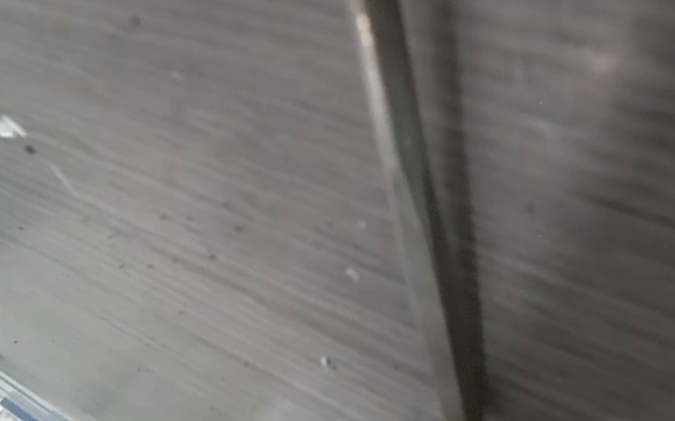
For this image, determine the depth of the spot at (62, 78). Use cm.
8.6

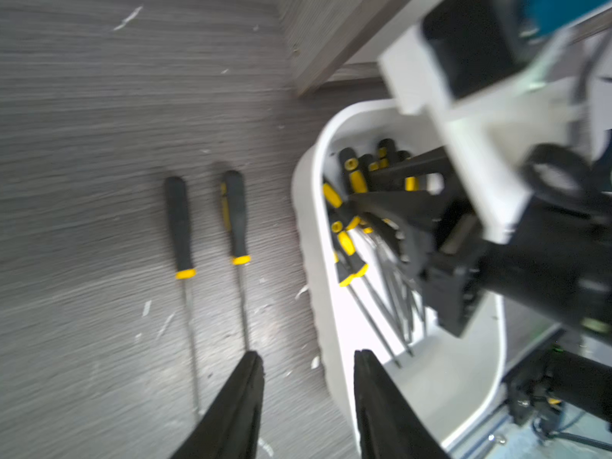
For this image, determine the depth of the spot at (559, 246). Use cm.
10.4

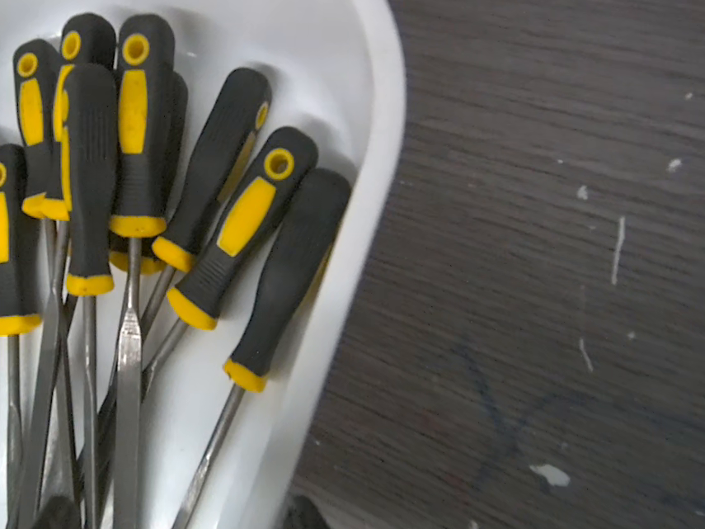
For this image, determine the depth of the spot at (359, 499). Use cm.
16.5

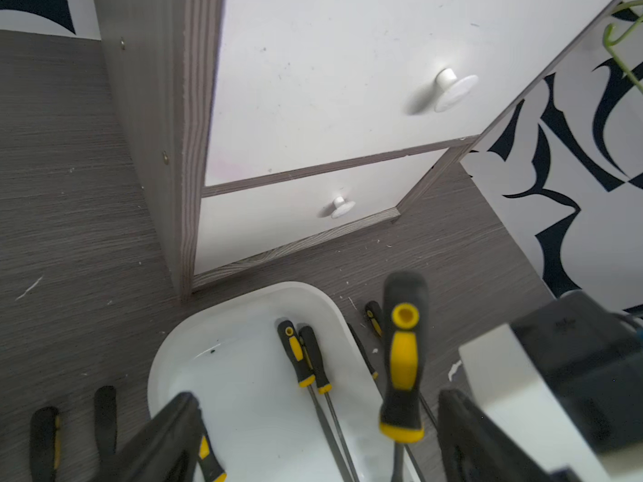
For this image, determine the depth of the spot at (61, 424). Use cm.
22.5

